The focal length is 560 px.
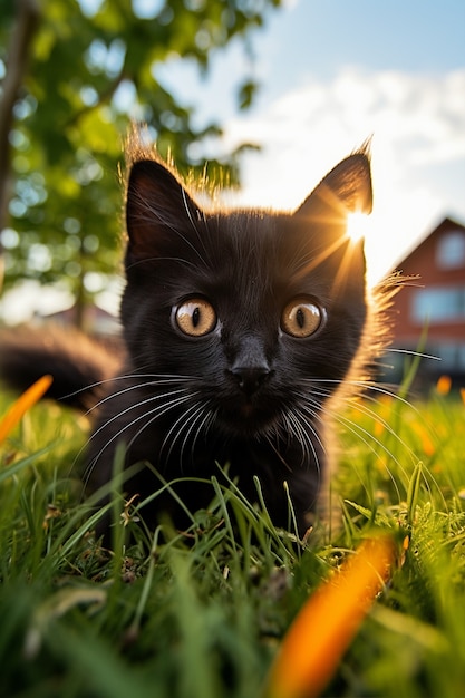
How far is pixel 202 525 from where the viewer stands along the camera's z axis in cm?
135

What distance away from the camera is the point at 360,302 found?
5.88 feet

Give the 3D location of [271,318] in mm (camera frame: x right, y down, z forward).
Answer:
(103, -81, 1489)

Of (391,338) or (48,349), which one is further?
(48,349)

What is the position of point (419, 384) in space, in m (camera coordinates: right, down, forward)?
(1.85, 0.35, 5.57)

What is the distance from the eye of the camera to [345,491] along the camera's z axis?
1.92 meters

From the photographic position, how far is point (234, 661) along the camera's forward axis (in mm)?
627

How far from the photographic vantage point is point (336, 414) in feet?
5.27

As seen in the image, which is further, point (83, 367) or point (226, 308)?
point (83, 367)

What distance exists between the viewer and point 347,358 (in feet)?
5.56

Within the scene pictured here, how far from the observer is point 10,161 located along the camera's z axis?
4.73m

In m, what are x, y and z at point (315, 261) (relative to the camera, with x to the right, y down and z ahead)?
(0.24, -0.25, 1.62)

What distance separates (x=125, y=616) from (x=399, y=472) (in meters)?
1.29

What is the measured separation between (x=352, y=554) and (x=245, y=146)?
17.0 feet

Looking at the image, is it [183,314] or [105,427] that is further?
[105,427]

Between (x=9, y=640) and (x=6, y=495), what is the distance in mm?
994

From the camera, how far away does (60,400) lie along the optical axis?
262 centimetres

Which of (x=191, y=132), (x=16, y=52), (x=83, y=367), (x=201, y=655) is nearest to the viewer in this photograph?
(x=201, y=655)

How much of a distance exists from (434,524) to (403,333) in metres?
25.7

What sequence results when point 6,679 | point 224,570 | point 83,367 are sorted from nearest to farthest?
point 6,679
point 224,570
point 83,367

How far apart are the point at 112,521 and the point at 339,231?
106 centimetres

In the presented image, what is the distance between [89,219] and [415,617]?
44.0ft

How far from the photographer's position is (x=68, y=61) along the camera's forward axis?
13.4 ft
